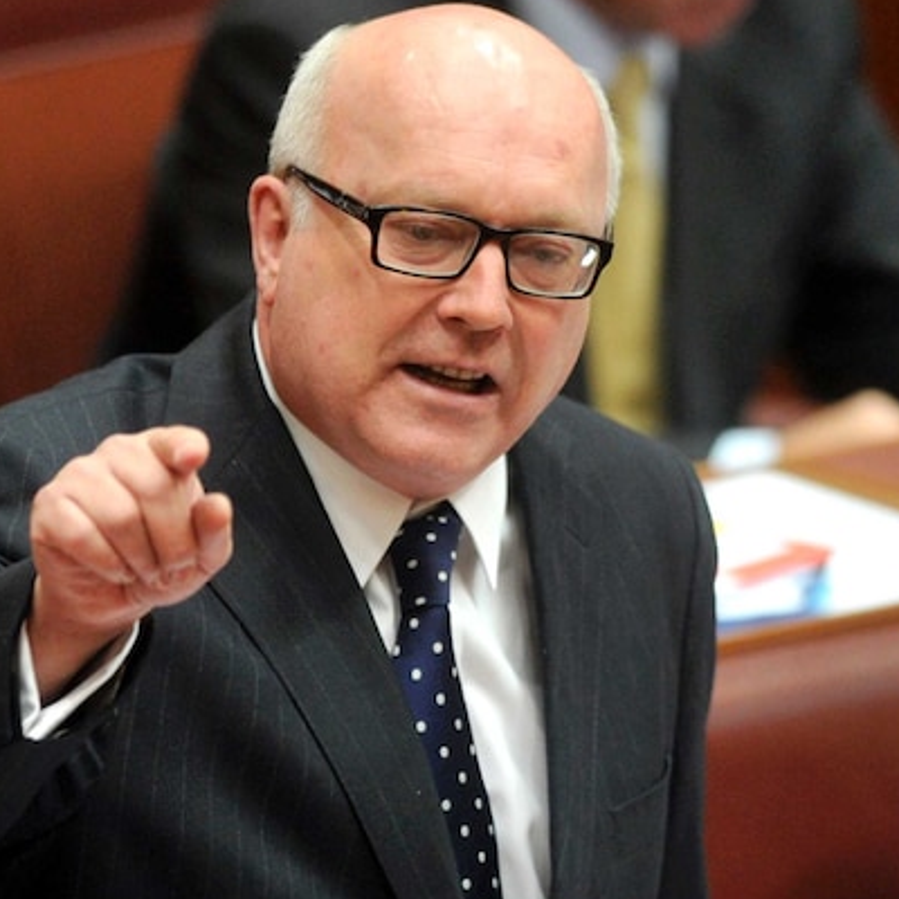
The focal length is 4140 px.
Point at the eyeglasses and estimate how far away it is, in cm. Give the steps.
Position in the image: (464, 241)
Opposite edges: (288, 174), (596, 275)
Size in the image = sqrt((596 - 288)^2 + (275 - 174)^2) = 324 px
True size ≈ 16.9 cm
Distance = focal length * true size / size in the image = 4140 * 16.9 / 324 = 215.9 cm
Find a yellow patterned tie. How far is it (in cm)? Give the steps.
Position in the image: (630, 273)
Opposite edges: (625, 421), (634, 52)
Size in the image = sqrt((634 - 625)^2 + (421 - 52)^2) = 369 px
True size ≈ 31.4 cm
Distance = focal length * true size / size in the image = 4140 * 31.4 / 369 = 352.3 cm
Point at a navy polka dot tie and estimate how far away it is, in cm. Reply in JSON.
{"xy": [452, 758], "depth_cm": 223.4}
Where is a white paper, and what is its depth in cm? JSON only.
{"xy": [850, 542], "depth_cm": 297.8}
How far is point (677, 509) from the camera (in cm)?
238.0
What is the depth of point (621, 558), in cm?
233.6
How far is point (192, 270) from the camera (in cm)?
338.6
